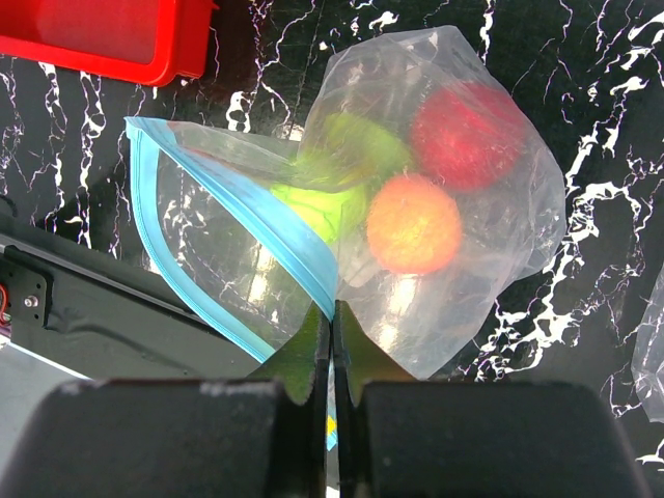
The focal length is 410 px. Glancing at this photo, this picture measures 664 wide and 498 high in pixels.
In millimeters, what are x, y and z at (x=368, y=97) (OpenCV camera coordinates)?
(28, -135, 349)

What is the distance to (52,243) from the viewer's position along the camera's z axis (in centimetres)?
45.4

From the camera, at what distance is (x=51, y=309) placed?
1.550 feet

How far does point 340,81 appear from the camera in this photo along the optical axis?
342mm

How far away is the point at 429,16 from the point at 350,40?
6.4 cm

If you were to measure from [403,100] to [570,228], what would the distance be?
0.172 m

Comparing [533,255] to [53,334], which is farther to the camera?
[53,334]

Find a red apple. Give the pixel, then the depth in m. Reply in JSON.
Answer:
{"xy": [469, 132], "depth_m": 0.333}

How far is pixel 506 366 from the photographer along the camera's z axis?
36.1 centimetres

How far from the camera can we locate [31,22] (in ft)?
1.297

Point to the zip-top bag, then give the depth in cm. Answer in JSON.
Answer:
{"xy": [457, 302], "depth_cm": 35.3}

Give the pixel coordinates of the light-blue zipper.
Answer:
(260, 223)

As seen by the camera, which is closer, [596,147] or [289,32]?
[596,147]

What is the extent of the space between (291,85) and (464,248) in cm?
20.4

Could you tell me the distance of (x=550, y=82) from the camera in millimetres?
305

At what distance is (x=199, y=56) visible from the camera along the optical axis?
0.343 m

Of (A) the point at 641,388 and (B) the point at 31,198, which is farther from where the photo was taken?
(B) the point at 31,198

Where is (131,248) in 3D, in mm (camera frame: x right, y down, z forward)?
(-217, -5, 429)

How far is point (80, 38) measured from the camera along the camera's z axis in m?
0.387
